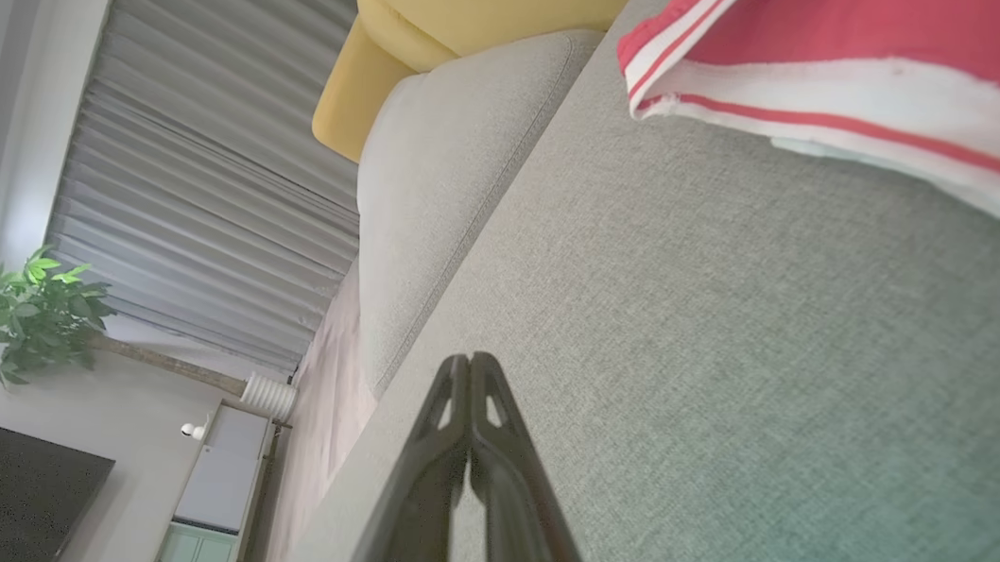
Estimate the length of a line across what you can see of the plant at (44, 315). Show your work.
Actual span ~ 62.1 cm
Opposite edges: (20, 269), (69, 364)
Span in pixels = sqrt((69 - 20)**2 + (364 - 269)**2) = 107 px
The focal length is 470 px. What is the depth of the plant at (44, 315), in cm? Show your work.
Depth = focal length * actual span / span in pixels = 470 * 62.1 / 107 = 272.8 cm
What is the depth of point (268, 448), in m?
2.839
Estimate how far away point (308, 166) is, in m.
3.319
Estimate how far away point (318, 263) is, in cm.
365.1
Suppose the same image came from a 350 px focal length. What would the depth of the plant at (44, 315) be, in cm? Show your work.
Depth = focal length * actual span / span in pixels = 350 * 62.1 / 107 = 203.1 cm
